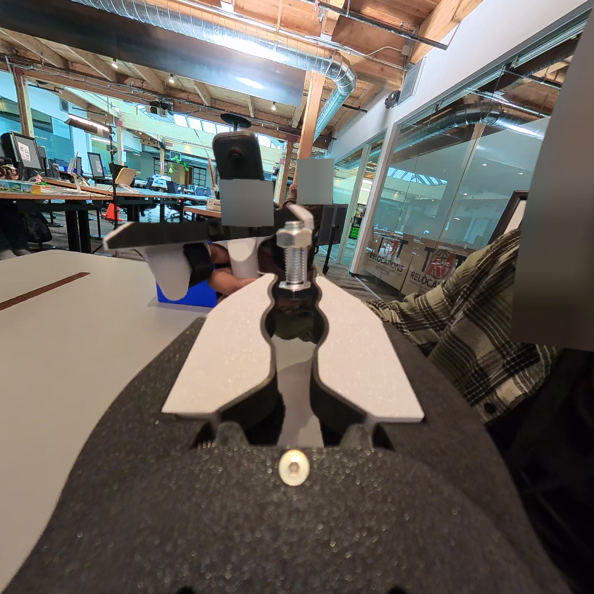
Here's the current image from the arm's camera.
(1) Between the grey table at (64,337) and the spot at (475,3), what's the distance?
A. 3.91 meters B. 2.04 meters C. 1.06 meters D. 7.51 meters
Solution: A
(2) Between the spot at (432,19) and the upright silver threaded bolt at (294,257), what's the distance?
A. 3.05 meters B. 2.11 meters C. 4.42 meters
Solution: C
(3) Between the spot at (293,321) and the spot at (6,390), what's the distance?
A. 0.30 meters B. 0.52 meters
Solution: A
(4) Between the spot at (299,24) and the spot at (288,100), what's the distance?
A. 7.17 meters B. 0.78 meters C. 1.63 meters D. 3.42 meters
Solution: B
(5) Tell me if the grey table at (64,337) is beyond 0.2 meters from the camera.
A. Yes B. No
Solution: A
